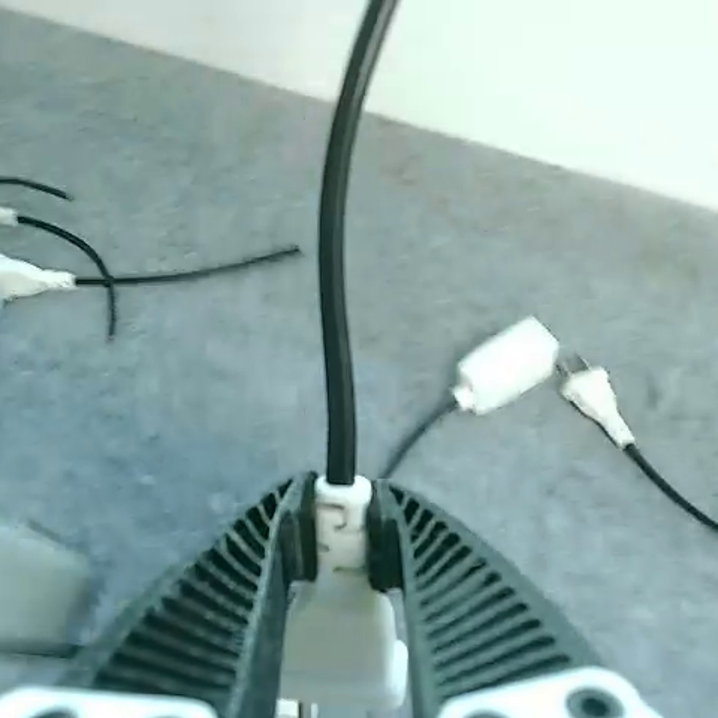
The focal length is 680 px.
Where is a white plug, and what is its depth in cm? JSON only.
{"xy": [512, 362], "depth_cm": 34.7}
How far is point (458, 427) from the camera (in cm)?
34.4
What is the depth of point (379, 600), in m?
0.132
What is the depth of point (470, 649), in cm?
8.6
